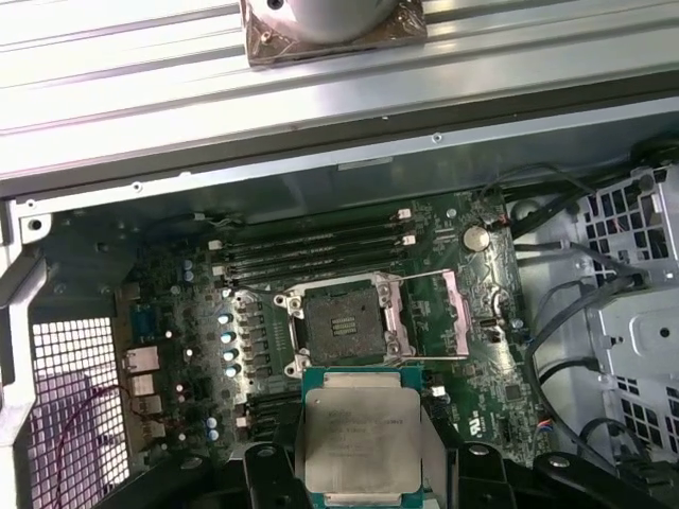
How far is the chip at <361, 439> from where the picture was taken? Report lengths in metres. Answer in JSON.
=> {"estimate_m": 0.154}
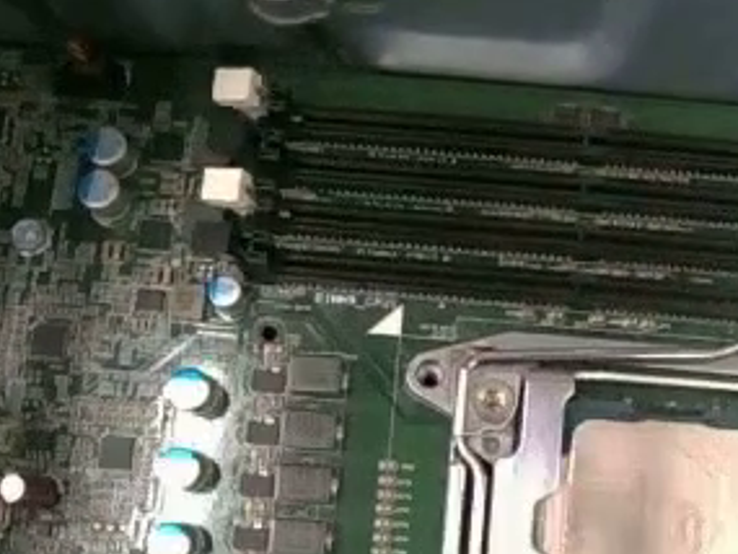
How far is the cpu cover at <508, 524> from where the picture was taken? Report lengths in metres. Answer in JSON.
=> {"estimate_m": 0.186}
